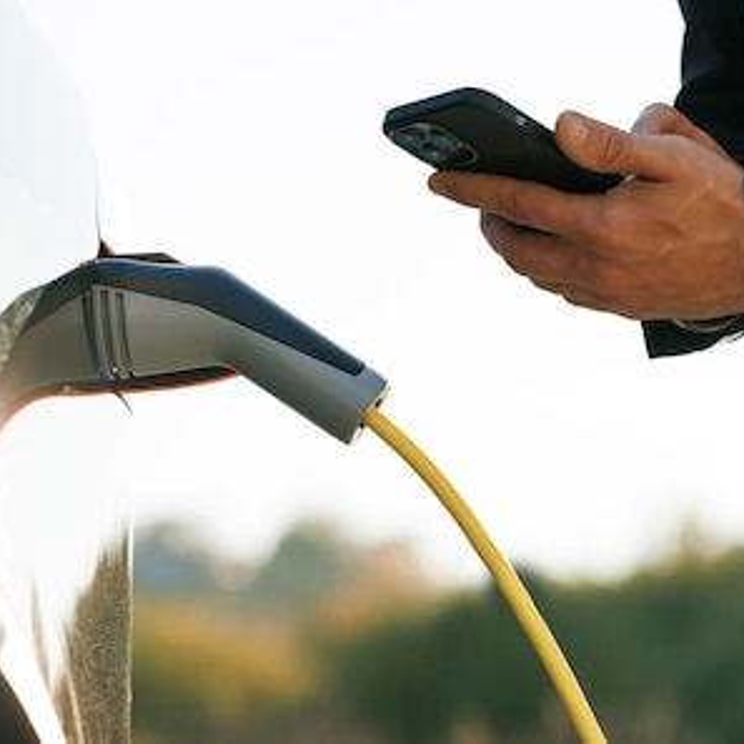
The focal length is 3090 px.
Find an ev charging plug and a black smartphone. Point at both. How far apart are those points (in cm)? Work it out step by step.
Ev charging plug: pixel (179, 344), depth ≈ 150.0 cm
Black smartphone: pixel (487, 141), depth ≈ 172.4 cm
Gap in the image plane ≈ 17.7 cm
Depth gap = 172.4 − 150.0 = 22.4 cm
Straight-line distance = √(gap in the image plane² + depth gap²) = √(17.7² + 22.4²) = 28.5 cm
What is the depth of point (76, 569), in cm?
145.5
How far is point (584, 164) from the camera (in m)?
1.754
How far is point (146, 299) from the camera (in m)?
1.495
